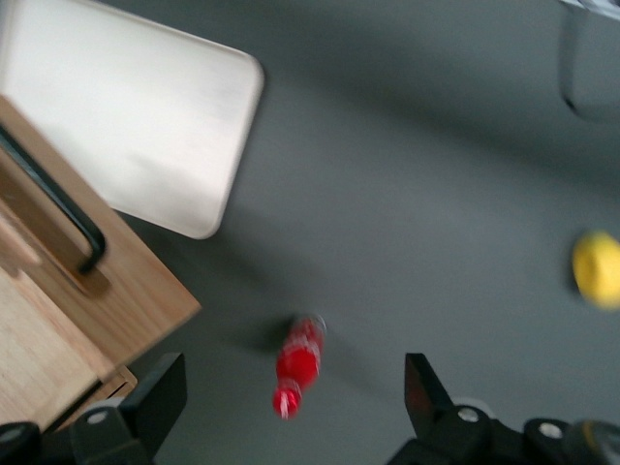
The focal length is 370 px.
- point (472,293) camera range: 20.5 inches.
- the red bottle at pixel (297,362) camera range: 16.9 inches.
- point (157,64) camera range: 20.4 inches.
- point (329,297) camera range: 21.4 inches.
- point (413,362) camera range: 5.0 inches.
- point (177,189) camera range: 21.4 inches.
